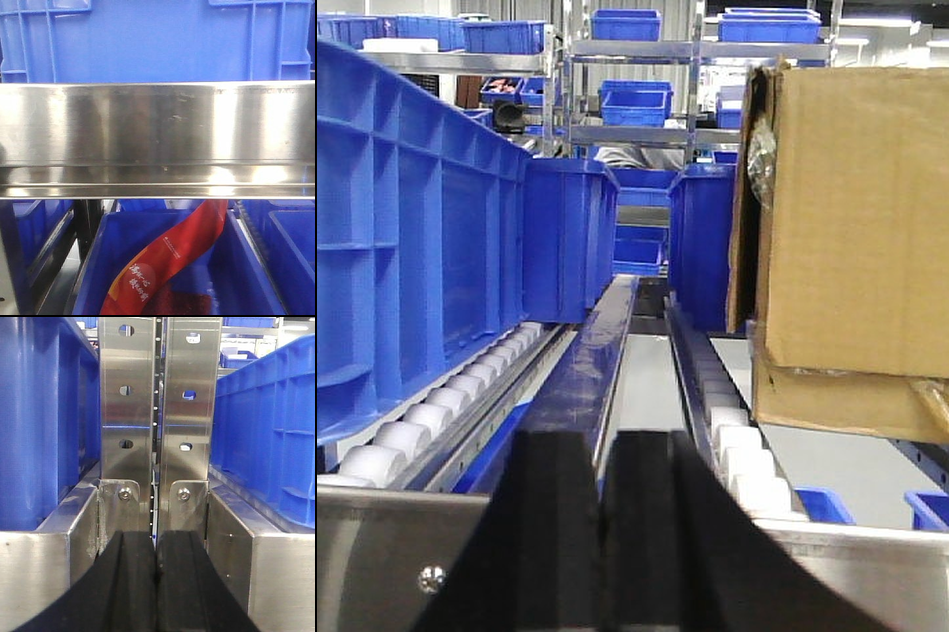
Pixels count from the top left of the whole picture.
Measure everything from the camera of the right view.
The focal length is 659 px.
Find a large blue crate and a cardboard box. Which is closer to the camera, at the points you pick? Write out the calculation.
Large blue crate: at (332, 227), depth ~ 28.0 cm
Cardboard box: at (894, 227), depth ~ 33.8 cm
Comparison: 28.0 < 33.8
Closer to the camera: large blue crate
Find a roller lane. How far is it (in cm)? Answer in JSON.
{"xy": [440, 408], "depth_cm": 39.3}
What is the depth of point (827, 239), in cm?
34.3
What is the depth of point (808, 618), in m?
0.065
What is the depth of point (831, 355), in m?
0.348
